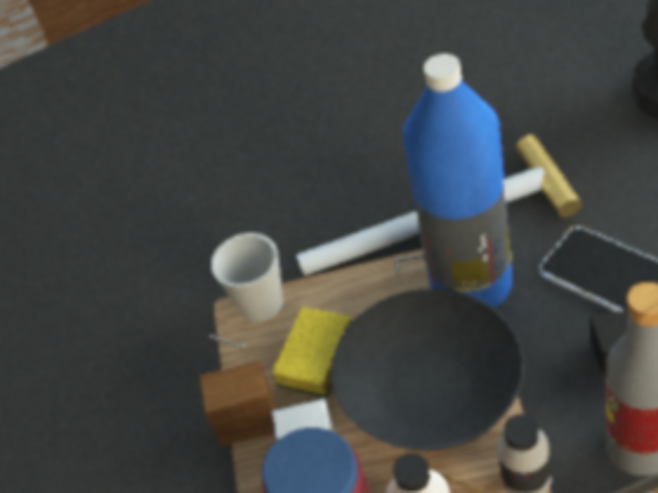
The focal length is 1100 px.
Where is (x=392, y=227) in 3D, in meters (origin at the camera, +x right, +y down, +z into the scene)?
(0.070, -0.021, 1.252)

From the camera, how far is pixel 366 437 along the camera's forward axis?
1115 mm

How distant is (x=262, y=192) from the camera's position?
1359 mm

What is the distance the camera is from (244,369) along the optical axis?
110.7cm

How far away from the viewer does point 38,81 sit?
1585 mm

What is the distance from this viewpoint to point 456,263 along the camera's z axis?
112.6cm

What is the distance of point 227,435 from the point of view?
112.0cm

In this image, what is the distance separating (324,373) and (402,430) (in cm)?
9.8

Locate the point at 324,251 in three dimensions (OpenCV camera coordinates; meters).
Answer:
(-0.006, 0.006, 1.247)

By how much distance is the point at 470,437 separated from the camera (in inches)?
41.13

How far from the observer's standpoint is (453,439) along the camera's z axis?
1.08 meters

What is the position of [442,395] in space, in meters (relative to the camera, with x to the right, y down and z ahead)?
(0.112, 0.150, 1.128)

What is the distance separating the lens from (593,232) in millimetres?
1223
